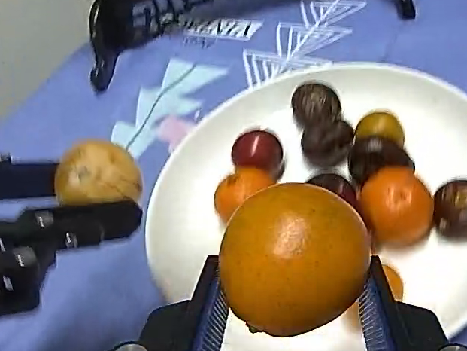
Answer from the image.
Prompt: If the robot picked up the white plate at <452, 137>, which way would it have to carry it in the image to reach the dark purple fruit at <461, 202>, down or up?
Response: down

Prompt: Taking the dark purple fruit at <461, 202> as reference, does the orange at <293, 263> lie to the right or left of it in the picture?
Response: left

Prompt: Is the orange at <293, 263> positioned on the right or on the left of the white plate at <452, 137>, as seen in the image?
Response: left

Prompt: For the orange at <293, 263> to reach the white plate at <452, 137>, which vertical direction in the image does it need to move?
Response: up

